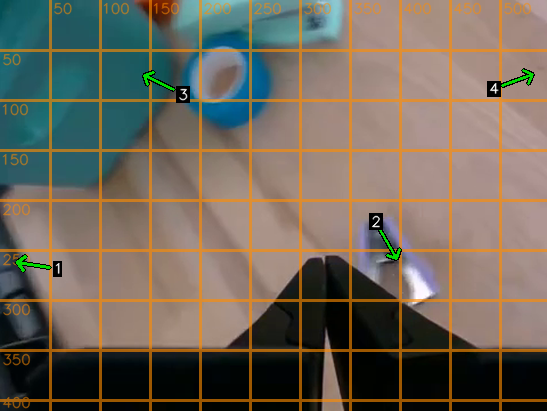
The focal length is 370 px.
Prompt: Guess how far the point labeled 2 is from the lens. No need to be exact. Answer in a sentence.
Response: The camera is 21 cm from the point labeled 2.

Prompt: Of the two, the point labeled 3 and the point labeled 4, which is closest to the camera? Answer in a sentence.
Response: That's the point labeled 4.

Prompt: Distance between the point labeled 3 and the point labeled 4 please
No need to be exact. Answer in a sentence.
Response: I get 26 cm.

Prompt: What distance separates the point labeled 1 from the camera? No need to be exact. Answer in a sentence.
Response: Its depth is about 36 cm.

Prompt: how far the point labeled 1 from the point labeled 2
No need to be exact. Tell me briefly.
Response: Approximately 35 cm.

